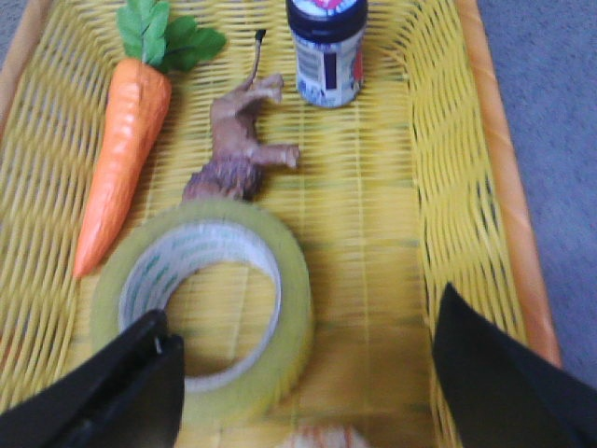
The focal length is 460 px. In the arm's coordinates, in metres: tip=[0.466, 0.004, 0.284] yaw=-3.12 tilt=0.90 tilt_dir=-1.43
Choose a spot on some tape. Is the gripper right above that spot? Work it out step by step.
Tape: at (200, 233)
Where the gripper would land: (346, 411)
Gap right in the picture ≈ -0.070 m
Gap up in the picture ≈ 0.089 m
Picture right, in the arm's axes = (cos(yaw), sin(yaw)) = (cos(-3.12), sin(-3.12)) = (-1.000, -0.022)
Picture up, in the arm's axes = (-sin(yaw), cos(yaw)) = (0.022, -1.000)
Move = gap right × picture right + gap up × picture up = -0.070 × (-1.000, -0.022) + 0.089 × (0.022, -1.000) = (0.072, -0.087) m
New position = tip + move = (0.466, 0.004) + (0.072, -0.087) = (0.538, -0.083) m
Distance to move = √(0.072² + (-0.087)²) = 0.113 m
Lined up (within 0.02 m)? 0.113 ≥ 0.02, so no
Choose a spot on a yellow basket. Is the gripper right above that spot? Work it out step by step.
Yellow basket: at (401, 204)
Where the gripper would land: (346, 411)
Gap right in the picture ≈ 0.046 m
Gap up in the picture ≈ 0.120 m
Picture right, in the arm's axes = (cos(yaw), sin(yaw)) = (cos(-3.12), sin(-3.12)) = (-1.000, -0.022)
Picture up, in the arm's axes = (-sin(yaw), cos(yaw)) = (0.022, -1.000)
Move = gap right × picture right + gap up × picture up = 0.046 × (-1.000, -0.022) + 0.120 × (0.022, -1.000) = (-0.043, -0.121) m
New position = tip + move = (0.466, 0.004) + (-0.043, -0.121) = (0.423, -0.117) m
Distance to move = √((-0.043)² + (-0.121)²) = 0.128 m
Lined up (within 0.02 m)? 0.128 ≥ 0.02, so no
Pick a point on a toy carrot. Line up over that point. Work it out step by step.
Toy carrot: at (159, 46)
Where the gripper would land: (346, 411)
Gap right in the picture ≈ -0.102 m
Gap up in the picture ≈ 0.222 m
Picture right, in the arm's axes = (cos(yaw), sin(yaw)) = (cos(-3.12), sin(-3.12)) = (-1.000, -0.022)
Picture up, in the arm's axes = (-sin(yaw), cos(yaw)) = (0.022, -1.000)
Move = gap right × picture right + gap up × picture up = -0.102 × (-1.000, -0.022) + 0.222 × (0.022, -1.000) = (0.107, -0.220) m
New position = tip + move = (0.466, 0.004) + (0.107, -0.220) = (0.573, -0.216) m
Distance to move = √(0.107² + (-0.220)²) = 0.245 m
Already lined up (within 0.02 m)? 0.245 ≥ 0.02, so no
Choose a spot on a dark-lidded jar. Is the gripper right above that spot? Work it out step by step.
Dark-lidded jar: at (326, 27)
Where the gripper would land: (346, 411)
Gap right in the picture ≈ 0.011 m (as if seen from straight overhead; perspective puts the point's pixel left of the landing spot)
Gap up in the picture ≈ 0.192 m
Picture right, in the arm's axes = (cos(yaw), sin(yaw)) = (cos(-3.12), sin(-3.12)) = (-1.000, -0.022)
Picture up, in the arm's axes = (-sin(yaw), cos(yaw)) = (0.022, -1.000)
Move = gap right × picture right + gap up × picture up = 0.011 × (-1.000, -0.022) + 0.192 × (0.022, -1.000) = (-0.007, -0.192) m
New position = tip + move = (0.466, 0.004) + (-0.007, -0.192) = (0.459, -0.188) m
Distance to move = √((-0.007)² + (-0.192)²) = 0.192 m
Lined up (within 0.02 m)? 0.192 ≥ 0.02, so no
